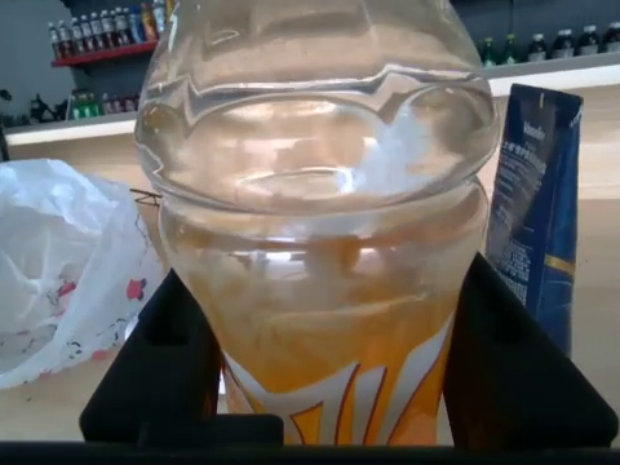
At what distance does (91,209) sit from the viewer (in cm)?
49.7

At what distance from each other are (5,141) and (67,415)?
633 millimetres

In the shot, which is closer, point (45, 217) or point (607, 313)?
point (607, 313)

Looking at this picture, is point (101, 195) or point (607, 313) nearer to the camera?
point (607, 313)

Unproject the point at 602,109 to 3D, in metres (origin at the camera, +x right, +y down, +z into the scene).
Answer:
(0.325, -0.138, 0.481)

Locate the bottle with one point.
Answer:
(314, 246)

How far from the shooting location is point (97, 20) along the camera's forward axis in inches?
72.05

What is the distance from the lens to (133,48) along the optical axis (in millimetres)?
1872

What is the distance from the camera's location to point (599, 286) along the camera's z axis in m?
0.374

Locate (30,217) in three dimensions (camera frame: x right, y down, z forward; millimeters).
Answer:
(-341, -18, 497)

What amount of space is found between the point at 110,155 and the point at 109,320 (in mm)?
523

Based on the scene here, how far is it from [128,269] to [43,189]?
17.9 centimetres

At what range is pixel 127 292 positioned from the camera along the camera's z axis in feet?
1.322

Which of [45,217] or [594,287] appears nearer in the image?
[594,287]

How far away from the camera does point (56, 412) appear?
0.324 meters

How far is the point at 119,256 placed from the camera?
0.395 metres

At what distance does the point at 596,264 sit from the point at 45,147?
0.949m

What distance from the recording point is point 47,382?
355mm
